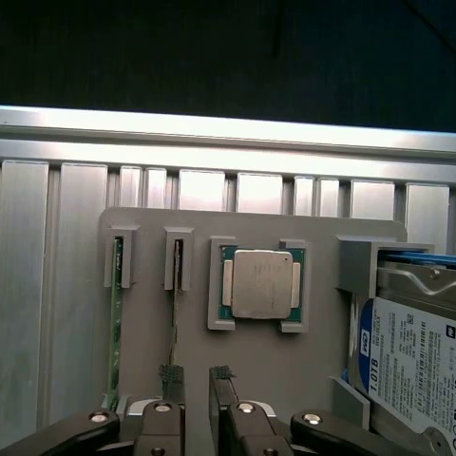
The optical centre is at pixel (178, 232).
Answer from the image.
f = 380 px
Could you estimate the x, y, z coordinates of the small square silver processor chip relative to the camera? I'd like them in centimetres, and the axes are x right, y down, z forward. (5.1, 2.4, 23.5)
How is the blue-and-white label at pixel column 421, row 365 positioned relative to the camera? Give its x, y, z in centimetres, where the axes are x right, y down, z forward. (11.6, 6.4, 17.7)
